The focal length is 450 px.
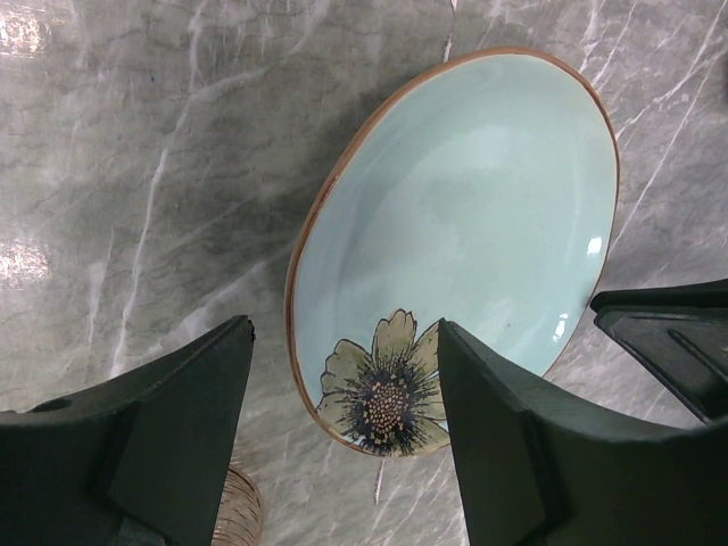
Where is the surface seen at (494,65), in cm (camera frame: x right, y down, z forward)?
(5.0, -7.9, 16.7)

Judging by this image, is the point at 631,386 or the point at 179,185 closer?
the point at 179,185

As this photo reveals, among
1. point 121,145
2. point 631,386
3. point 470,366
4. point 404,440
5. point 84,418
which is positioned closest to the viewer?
point 84,418

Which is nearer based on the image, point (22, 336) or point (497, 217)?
point (22, 336)

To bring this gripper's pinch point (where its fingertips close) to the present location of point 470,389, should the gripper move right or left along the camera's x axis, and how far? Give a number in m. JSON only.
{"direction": "right", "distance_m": 0.032}

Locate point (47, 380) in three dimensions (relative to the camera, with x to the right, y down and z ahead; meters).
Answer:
(-0.126, 0.042, 0.175)

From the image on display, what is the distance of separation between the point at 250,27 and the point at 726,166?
380 millimetres

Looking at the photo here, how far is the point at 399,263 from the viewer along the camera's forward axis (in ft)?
0.658

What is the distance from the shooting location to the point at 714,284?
0.836 feet

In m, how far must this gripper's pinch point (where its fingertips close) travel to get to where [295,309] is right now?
0.025

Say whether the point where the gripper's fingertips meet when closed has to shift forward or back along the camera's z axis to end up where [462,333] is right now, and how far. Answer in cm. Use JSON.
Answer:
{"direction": "back", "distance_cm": 2.3}

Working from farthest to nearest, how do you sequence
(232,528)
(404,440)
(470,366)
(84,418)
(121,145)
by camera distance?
(232,528)
(404,440)
(121,145)
(470,366)
(84,418)

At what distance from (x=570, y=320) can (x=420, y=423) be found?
0.112 m

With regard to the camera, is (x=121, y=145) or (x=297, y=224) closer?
(x=121, y=145)

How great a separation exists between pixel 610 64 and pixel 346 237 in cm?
19.7

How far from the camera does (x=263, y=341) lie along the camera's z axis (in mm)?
214

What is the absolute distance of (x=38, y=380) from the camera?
17.4 centimetres

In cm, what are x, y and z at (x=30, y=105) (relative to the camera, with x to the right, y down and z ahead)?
(-10.7, -5.5, 14.2)

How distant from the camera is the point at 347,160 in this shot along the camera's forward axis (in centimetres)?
15.2

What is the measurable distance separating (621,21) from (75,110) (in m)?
0.271

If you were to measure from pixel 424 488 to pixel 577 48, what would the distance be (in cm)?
29.9

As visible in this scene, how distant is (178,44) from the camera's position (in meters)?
0.154

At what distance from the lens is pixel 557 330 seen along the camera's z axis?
10.53 inches

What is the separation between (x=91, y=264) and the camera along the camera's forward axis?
0.167 meters

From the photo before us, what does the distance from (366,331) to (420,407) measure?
0.064 metres

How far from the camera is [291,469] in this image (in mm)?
255

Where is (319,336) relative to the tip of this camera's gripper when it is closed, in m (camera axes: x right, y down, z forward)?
(-0.012, 0.007, 0.033)
